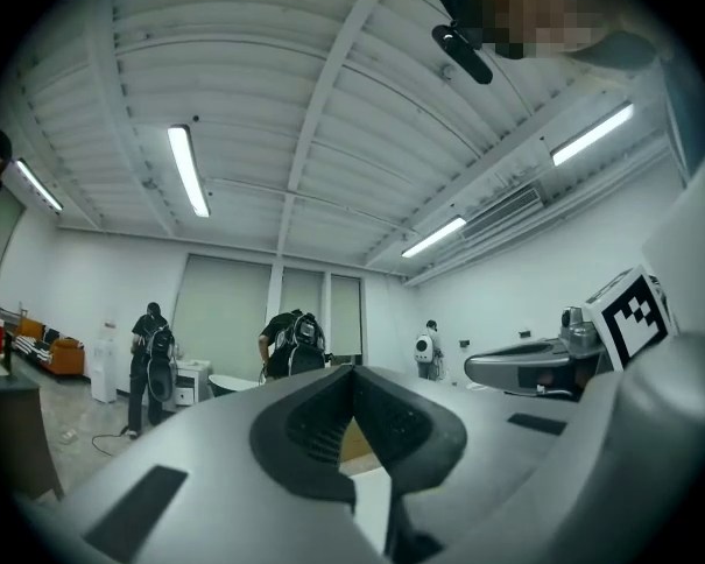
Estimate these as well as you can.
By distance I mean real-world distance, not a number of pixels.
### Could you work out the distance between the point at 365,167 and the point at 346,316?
2.69 metres

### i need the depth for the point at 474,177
1.58 metres

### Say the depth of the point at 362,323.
3.62 metres

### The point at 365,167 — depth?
1.72 metres

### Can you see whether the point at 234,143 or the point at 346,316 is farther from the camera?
The point at 346,316

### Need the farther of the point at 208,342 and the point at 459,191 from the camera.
The point at 208,342

